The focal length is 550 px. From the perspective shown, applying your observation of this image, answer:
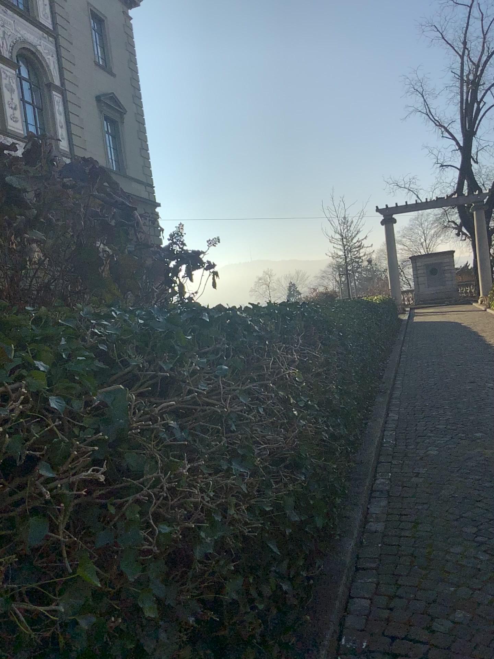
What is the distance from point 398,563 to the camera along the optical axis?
3.06 m

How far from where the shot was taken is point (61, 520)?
110 cm

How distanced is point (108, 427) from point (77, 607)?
0.44 meters

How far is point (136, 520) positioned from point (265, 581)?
0.76 m

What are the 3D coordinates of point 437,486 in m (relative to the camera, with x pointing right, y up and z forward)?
(1.43, -1.22, 4.08)

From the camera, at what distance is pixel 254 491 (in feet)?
6.90

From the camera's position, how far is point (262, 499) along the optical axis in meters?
2.11

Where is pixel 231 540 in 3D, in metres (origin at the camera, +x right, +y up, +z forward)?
(-0.04, -0.65, 1.63)

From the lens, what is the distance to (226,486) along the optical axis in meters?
1.87

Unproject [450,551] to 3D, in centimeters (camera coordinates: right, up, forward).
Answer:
(117, -131, 313)

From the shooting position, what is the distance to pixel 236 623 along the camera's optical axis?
1.71 metres

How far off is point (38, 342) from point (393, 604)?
7.41 ft

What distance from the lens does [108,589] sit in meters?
1.16

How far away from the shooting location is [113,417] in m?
1.40

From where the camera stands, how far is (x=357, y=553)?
3.22m
